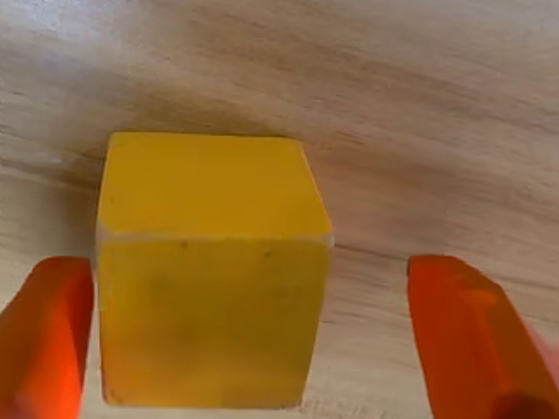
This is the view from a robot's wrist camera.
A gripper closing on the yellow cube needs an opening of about 3.7cm.
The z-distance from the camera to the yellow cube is 10.6cm.
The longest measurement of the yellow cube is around 5.2cm.
